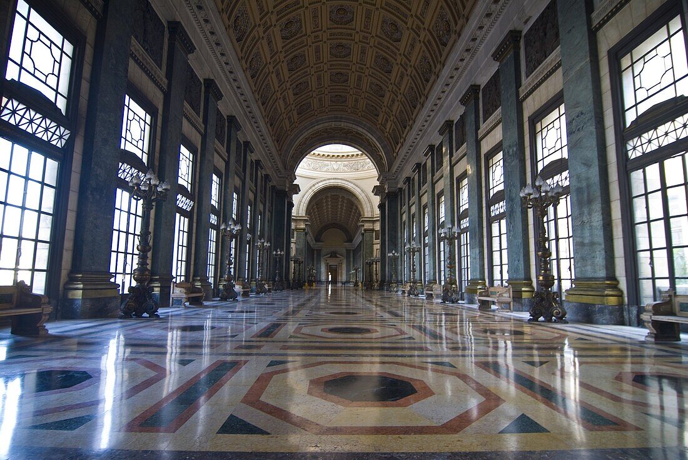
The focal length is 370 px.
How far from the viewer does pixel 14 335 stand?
491cm

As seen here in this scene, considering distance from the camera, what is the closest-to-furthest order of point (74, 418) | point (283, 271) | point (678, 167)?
point (74, 418), point (678, 167), point (283, 271)

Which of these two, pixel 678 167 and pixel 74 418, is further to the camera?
pixel 678 167

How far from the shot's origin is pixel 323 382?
2840 millimetres

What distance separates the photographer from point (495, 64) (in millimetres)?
12633

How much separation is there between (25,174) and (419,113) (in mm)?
18342

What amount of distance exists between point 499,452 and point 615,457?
19.7 inches

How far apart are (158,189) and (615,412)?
327 inches

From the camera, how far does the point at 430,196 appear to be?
20484 mm

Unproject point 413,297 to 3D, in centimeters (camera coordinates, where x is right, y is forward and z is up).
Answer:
(348, 1855, -341)

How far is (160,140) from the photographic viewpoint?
10320mm

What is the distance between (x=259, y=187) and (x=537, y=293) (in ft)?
63.6

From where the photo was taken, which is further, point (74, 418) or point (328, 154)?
point (328, 154)

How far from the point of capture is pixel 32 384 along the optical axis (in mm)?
2678

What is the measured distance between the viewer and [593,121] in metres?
7.33

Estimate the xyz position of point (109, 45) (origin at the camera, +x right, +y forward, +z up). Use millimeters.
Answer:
(-4761, 7473, 3734)

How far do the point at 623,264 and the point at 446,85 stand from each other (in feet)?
38.6

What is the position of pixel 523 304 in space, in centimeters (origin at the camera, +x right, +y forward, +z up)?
(482, 991, -199)

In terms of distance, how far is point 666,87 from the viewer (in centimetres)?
618

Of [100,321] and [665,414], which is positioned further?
[100,321]

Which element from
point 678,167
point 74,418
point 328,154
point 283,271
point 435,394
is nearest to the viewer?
point 74,418

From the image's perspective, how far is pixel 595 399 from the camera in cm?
248

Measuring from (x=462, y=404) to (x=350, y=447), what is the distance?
0.97 m
